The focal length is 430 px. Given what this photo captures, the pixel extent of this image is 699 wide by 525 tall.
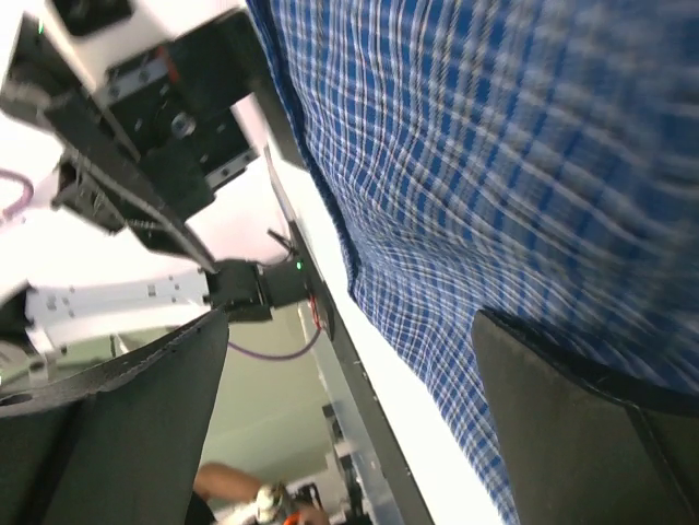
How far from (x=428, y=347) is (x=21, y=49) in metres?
0.304

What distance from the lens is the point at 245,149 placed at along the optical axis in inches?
12.28

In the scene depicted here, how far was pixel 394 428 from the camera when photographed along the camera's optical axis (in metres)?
0.390

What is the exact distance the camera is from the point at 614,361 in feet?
0.310

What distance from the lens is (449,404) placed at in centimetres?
17.7

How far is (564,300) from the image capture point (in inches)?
4.02

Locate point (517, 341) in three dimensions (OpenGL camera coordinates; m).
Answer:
(0.043, -0.022, -0.111)

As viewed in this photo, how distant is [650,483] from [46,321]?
55.2 centimetres

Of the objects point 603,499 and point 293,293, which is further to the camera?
point 293,293

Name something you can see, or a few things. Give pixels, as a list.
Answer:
- cloth (492,164)

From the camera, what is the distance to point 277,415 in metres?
1.787

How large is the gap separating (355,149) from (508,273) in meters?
0.071

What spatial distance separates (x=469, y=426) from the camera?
0.166 meters

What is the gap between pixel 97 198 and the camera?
0.355 metres

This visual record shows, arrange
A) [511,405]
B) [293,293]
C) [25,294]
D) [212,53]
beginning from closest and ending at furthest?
[511,405] → [212,53] → [25,294] → [293,293]

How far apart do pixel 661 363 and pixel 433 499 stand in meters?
0.295

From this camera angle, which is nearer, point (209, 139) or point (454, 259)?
point (454, 259)

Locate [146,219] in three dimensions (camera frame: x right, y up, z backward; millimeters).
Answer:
(-122, 23, -255)
